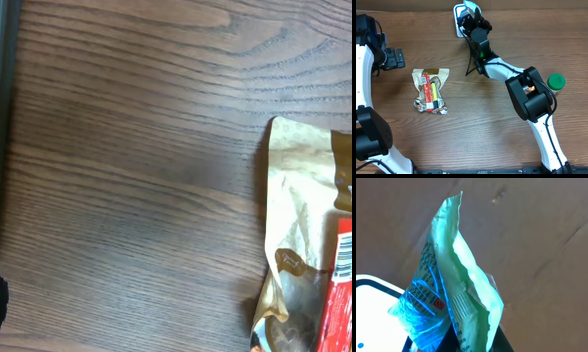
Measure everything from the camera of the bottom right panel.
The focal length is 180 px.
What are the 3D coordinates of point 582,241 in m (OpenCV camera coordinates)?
(0.129, -0.027, 0.210)

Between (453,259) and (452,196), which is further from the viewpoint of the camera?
(452,196)

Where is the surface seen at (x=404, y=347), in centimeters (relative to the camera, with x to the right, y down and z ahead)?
(-6.1, 7.5, 16.9)

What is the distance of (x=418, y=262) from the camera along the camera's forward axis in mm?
244

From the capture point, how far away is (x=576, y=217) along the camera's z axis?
0.657 feet

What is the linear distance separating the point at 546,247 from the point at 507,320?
11.6 cm

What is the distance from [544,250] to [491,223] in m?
0.073

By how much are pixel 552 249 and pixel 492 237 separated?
0.074 metres

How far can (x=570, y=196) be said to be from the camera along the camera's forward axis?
0.632 ft

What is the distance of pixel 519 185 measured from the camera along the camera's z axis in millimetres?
196

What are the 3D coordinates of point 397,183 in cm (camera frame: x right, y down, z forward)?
(-8.4, -9.3, 20.9)

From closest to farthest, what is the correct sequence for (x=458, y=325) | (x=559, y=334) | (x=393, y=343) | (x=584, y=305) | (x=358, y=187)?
(x=458, y=325) → (x=393, y=343) → (x=358, y=187) → (x=584, y=305) → (x=559, y=334)

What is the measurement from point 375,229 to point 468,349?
0.212 meters

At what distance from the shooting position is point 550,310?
0.251m

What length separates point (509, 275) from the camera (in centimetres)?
23.7

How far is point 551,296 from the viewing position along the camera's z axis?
0.797 ft

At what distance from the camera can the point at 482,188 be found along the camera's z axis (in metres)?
0.202

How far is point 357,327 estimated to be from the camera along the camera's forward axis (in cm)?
15.7

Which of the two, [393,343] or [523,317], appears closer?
[393,343]

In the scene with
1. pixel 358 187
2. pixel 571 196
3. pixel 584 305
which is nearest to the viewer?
pixel 571 196

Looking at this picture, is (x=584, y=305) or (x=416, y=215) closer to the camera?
(x=416, y=215)

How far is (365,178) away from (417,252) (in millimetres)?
101

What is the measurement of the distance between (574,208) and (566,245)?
43mm
